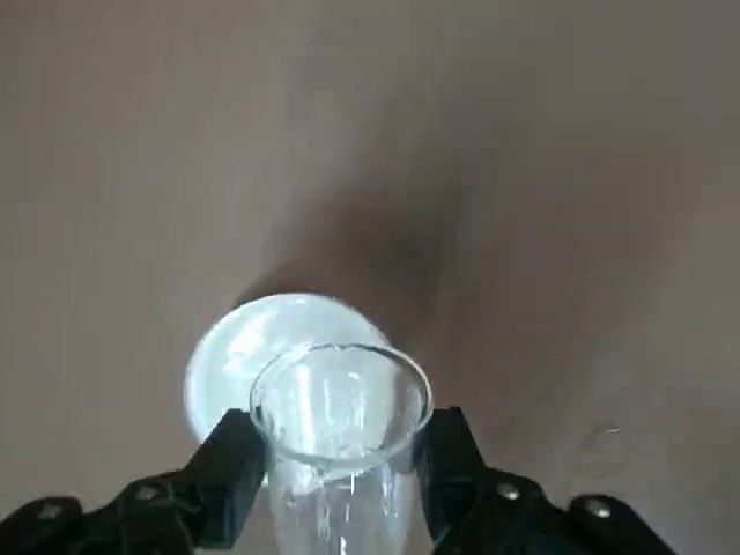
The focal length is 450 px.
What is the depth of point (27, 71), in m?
0.25
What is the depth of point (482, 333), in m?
0.30
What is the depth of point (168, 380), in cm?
28.9
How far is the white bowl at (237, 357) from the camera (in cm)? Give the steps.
Real size ≈ 10.4 cm
Opposite edges: (184, 392), (349, 307)
Size in the image = sqrt((349 - 184)^2 + (392 - 307)^2) = 186 px
Depth = focal length * real size / size in the image = 450 * 10.4 / 186 = 25.2 cm
